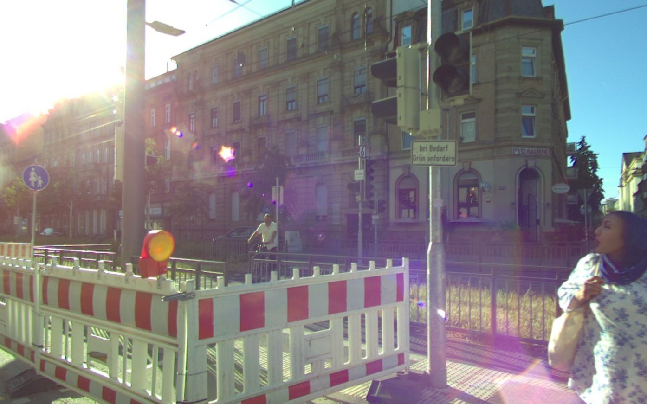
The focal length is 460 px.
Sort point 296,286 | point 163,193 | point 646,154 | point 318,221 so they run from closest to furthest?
point 296,286, point 318,221, point 163,193, point 646,154

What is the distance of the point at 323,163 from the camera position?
114ft

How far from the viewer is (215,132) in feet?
146

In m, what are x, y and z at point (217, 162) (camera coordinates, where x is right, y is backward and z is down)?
(-10.16, -43.75, -3.69)

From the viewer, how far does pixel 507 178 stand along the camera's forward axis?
27259 millimetres

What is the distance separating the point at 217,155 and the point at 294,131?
9823mm

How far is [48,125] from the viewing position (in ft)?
225

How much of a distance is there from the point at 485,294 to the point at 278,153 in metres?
25.6

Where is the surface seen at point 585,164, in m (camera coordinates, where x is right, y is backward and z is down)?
(37.91, -69.88, -5.22)

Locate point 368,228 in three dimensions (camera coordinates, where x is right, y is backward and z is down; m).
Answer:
(3.22, -33.61, 1.87)

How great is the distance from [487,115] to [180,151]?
102ft

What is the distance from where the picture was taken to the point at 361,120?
112 ft

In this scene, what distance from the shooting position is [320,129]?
119 feet

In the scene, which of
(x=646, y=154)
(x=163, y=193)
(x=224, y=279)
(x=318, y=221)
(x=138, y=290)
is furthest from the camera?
(x=646, y=154)

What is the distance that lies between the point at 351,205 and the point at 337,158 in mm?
3536

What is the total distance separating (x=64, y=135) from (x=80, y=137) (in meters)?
5.36

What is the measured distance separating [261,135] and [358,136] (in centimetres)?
897

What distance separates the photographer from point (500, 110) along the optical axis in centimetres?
2768

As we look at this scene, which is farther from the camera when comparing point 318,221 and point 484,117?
point 318,221

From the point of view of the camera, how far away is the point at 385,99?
4.41 meters

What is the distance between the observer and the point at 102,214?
5811cm

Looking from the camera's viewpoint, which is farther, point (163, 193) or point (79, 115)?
point (79, 115)

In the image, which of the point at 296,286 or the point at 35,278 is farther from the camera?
the point at 296,286
